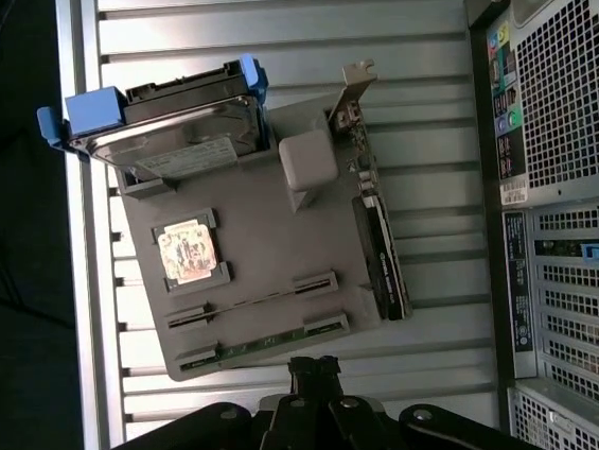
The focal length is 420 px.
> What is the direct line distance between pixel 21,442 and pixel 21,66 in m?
1.090
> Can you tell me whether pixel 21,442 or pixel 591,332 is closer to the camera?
pixel 591,332
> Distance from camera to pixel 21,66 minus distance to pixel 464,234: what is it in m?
0.810
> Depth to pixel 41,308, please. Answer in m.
1.151
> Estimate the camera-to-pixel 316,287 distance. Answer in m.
0.345
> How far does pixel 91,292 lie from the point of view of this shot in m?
0.362
